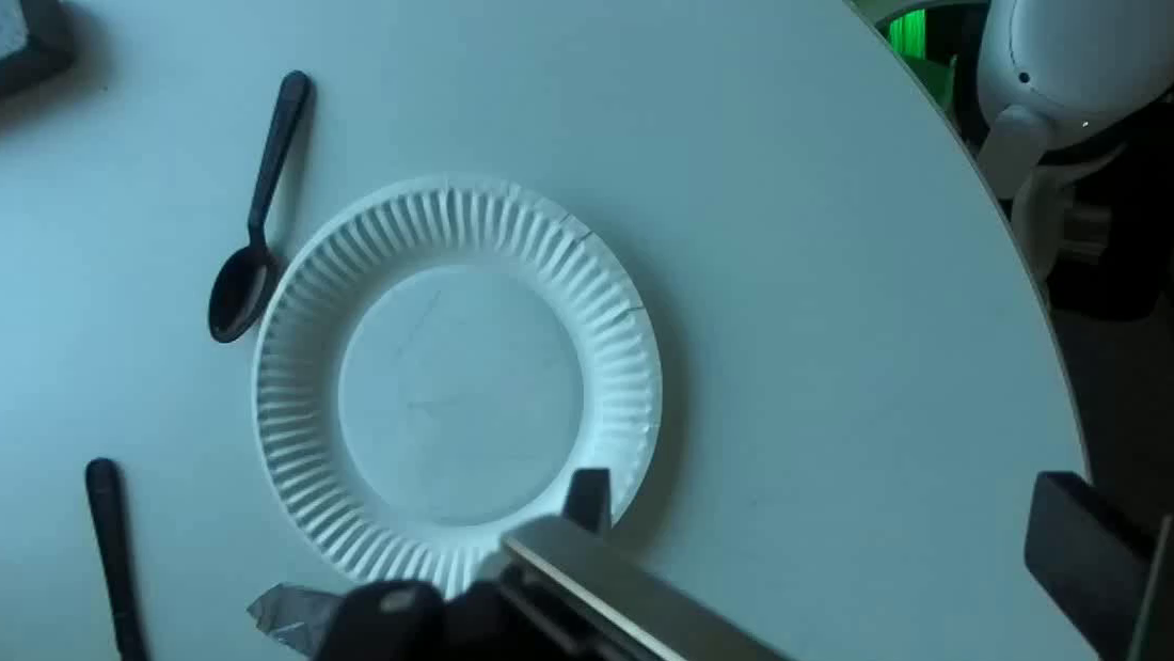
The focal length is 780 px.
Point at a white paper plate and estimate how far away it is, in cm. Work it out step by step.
Pixel: (460, 370)
Endpoints: (265, 463), (636, 291)
Size in the image = √((636 − 265)² + (463 − 291)²) = 409 px
Actual size ≈ 22.5 cm
Distance = focal length × actual size / size in the image = 780 × 22.5 / 409 = 42.9 cm
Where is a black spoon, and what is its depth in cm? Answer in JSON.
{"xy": [247, 279], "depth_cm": 44.2}
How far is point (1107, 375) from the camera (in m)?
1.375
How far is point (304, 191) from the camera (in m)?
0.446
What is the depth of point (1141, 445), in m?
1.362
